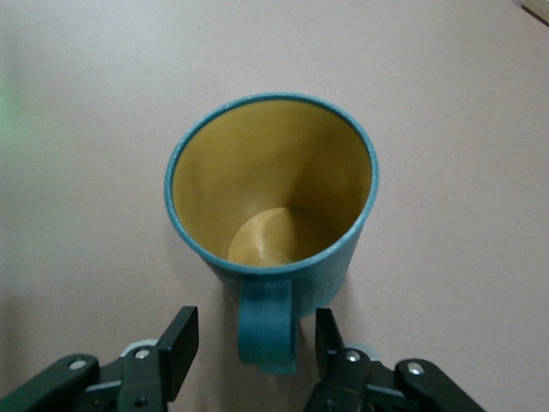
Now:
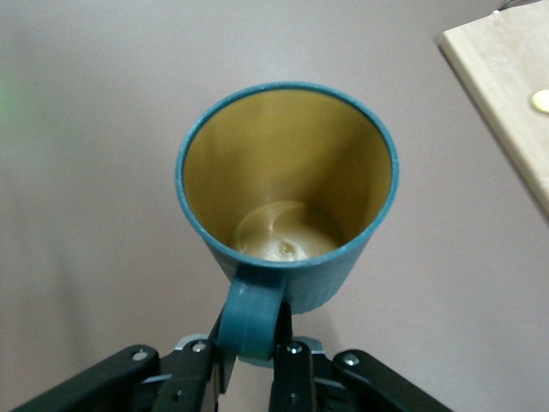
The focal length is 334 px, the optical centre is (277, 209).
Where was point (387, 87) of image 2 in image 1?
[474, 46]
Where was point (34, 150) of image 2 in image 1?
[35, 126]
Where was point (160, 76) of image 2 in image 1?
[199, 49]
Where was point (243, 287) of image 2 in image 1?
moved
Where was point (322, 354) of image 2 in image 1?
on the gripper
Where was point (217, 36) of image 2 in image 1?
[264, 13]
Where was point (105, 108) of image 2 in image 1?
[131, 81]
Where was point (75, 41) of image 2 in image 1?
[99, 25]
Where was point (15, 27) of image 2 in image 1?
[34, 17]
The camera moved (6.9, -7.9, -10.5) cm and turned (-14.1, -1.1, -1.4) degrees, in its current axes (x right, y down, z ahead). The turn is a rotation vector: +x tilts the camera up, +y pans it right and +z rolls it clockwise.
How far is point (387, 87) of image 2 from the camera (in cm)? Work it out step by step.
Same point in image 1: (474, 46)
Lens distortion: small
With the camera's turn undone = (474, 46) rotated by (14.1, 1.1, 1.4) degrees = (524, -69)
Shift in y = -69 − 87 = -156 px
Pixels from centre = -69 − 209 = -278 px
Depth = (focal length × move down − pixels from centre × move ahead) / shift = (334 × (-7.9) − (-278) × (-10.5)) / (-156) = (-2638.6 − 2919) / (-156) = -5557.6 / (-156) = 35.6 cm
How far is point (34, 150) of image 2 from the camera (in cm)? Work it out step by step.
Same point in image 1: (35, 126)
Lens distortion: small
With the camera's turn undone = (35, 126) rotated by (14.1, 1.1, 1.4) degrees = (24, 26)
Shift in y = 26 − 150 = -124 px
Pixels from centre = 26 − 209 = -183 px
Depth = (focal length × move down − pixels from centre × move ahead) / shift = (334 × (-7.9) − (-183) × (-10.5)) / (-124) = (-2638.6 − 1921.5) / (-124) = -4560.1 / (-124) = 36.8 cm
